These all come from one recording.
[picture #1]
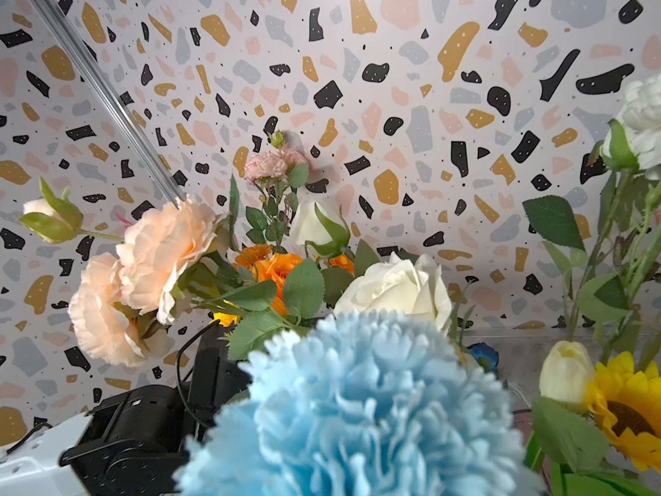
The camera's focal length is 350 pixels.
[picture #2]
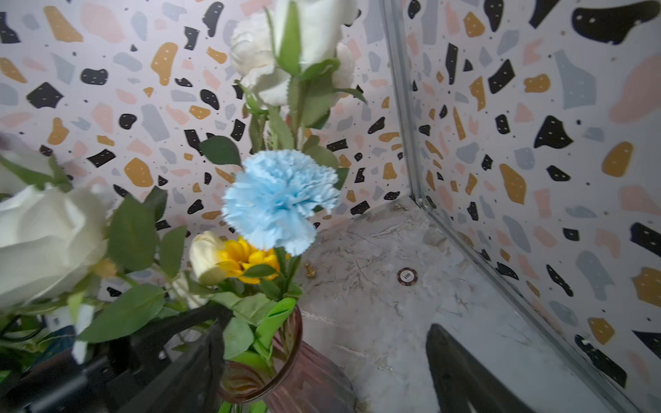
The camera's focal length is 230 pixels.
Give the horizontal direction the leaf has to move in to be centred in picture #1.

Left

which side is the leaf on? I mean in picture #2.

Left

